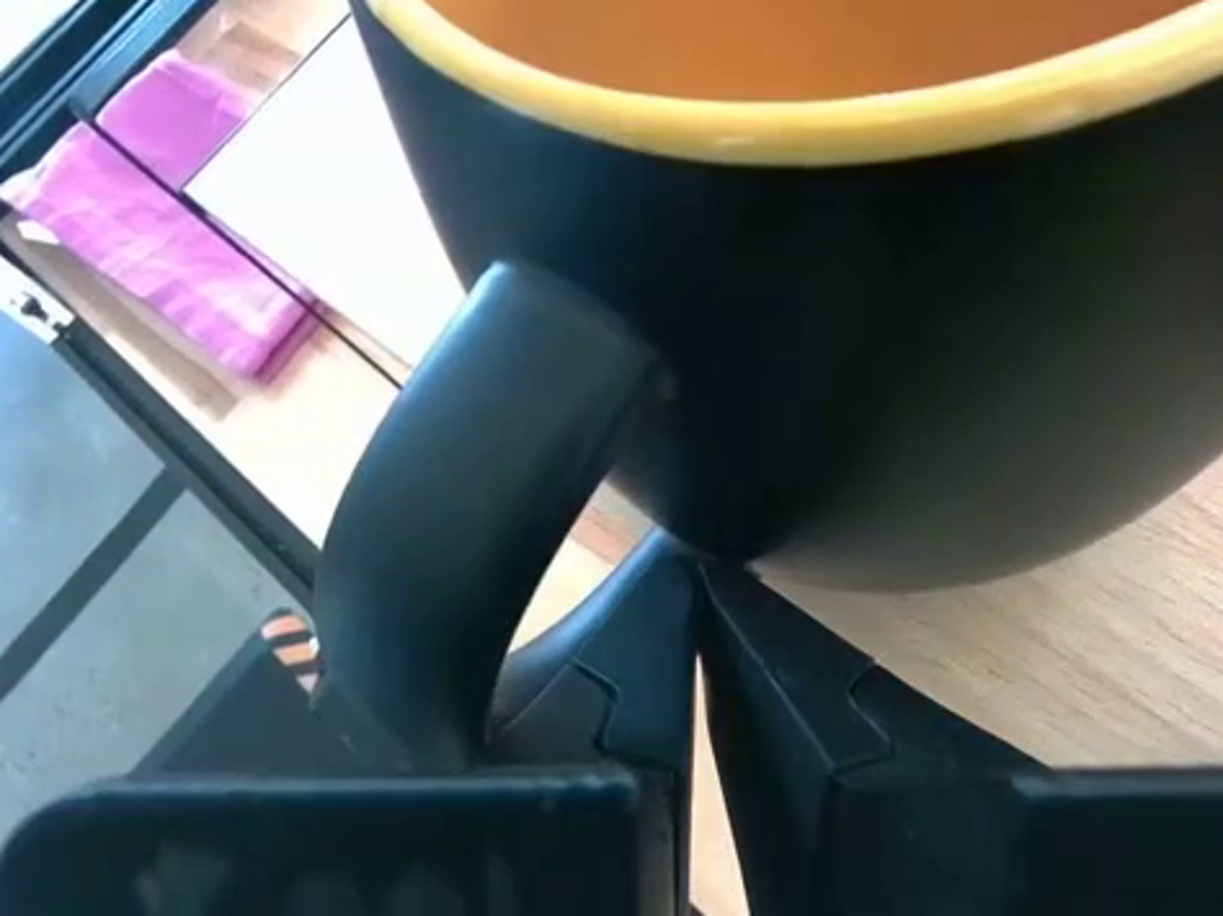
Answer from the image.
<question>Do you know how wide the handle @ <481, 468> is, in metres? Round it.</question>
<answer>0.02</answer>
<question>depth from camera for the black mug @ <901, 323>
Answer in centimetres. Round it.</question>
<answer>6</answer>
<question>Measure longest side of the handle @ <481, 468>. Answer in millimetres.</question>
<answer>42</answer>
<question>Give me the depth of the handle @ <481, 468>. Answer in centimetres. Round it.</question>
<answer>7</answer>
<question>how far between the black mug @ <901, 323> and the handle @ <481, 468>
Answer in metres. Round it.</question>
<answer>0.03</answer>
